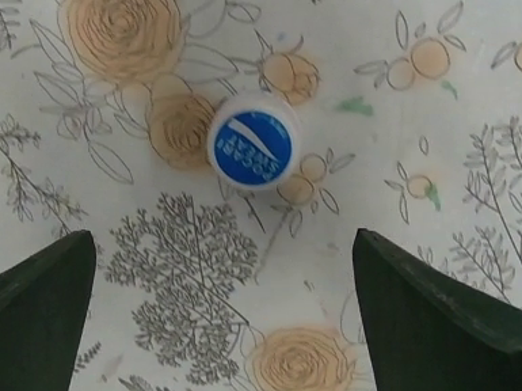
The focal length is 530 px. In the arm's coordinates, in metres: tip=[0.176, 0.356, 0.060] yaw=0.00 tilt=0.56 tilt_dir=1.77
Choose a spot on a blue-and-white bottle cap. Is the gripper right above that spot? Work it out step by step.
Blue-and-white bottle cap: pixel (252, 144)
Going straight down, the gripper lands at: (239, 190)
Error right in the image ≈ 0.006 m
Error up in the image ≈ 0.021 m
Image right, in the arm's axes = (cos(yaw), sin(yaw)) = (cos(0.00), sin(0.00)) = (1.000, 0.000)
Image up, in the arm's axes = (-sin(yaw), cos(yaw)) = (0.000, 1.000)
Move = error right · image right + error up · image up = 0.006 · (1.000, 0.000) + 0.021 · (0.000, 1.000) = (0.006, 0.021) m
Goal = tip + move = (0.176, 0.356) + (0.006, 0.021) = (0.182, 0.377) m
Distance to move = √(0.006² + 0.021²) = 0.022 m
Lined up (within 0.02 m)? 0.022 ≥ 0.02, so no
